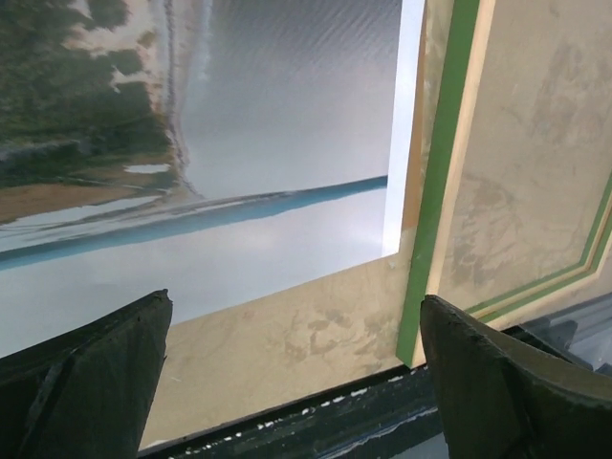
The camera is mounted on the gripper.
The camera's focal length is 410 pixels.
Camera-wise, pixel (408, 178) or pixel (512, 291), which is closer?
pixel (408, 178)

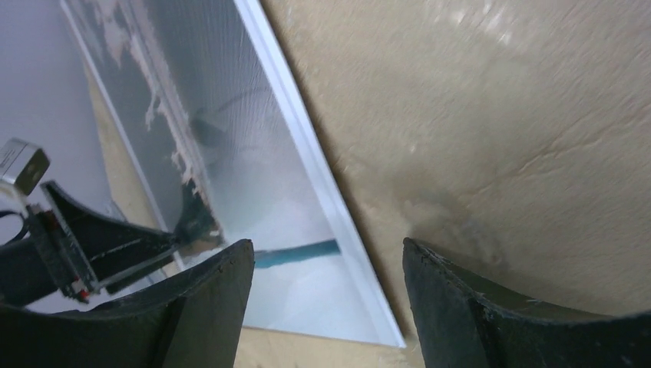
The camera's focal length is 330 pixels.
Camera-wise, pixel (285, 310) or pixel (170, 218), which is closer?
pixel (285, 310)

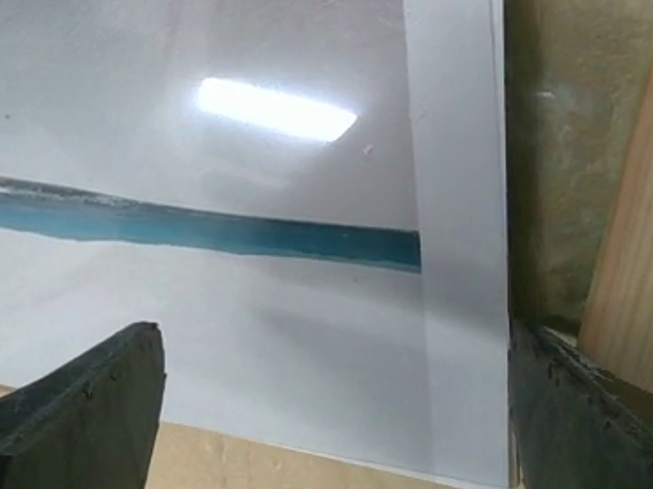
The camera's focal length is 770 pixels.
Camera-wise, pixel (41, 305) or pixel (332, 342), which is closer?
pixel (332, 342)

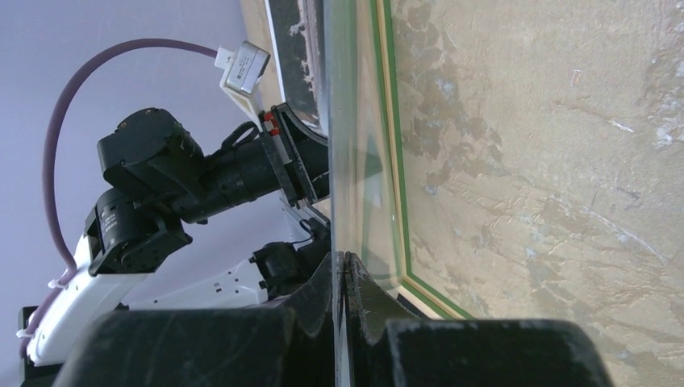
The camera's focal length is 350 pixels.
Camera-wise, pixel (581, 176) or pixel (318, 301), which is closer?
pixel (318, 301)

